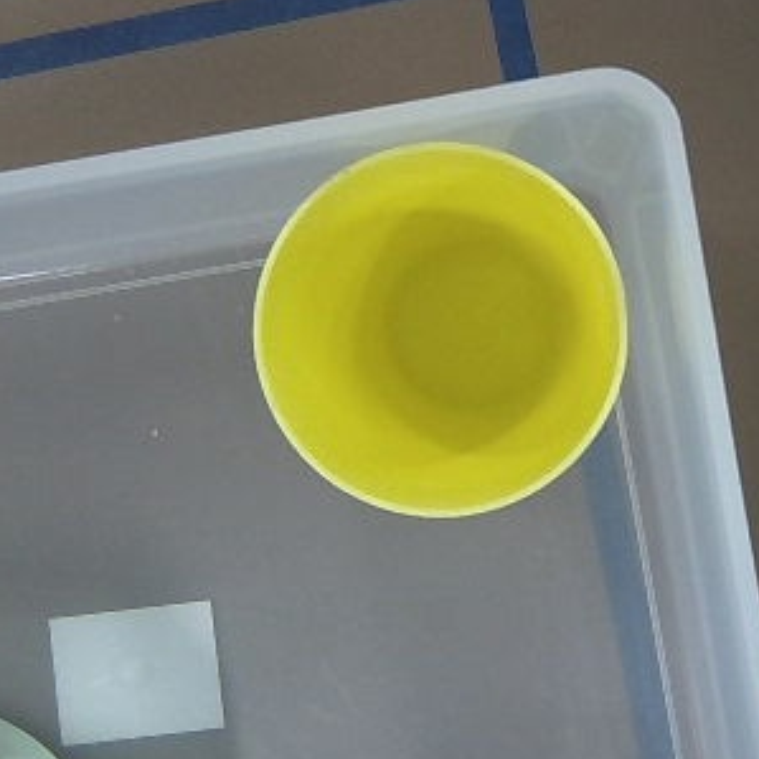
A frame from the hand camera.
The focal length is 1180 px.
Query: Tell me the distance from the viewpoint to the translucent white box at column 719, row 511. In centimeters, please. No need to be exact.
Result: 29
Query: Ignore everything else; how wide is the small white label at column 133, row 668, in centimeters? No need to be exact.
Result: 5
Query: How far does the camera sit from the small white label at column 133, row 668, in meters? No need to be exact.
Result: 0.32
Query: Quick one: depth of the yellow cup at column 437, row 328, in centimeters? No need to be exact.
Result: 30
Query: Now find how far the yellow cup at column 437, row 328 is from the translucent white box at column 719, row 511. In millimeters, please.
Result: 85
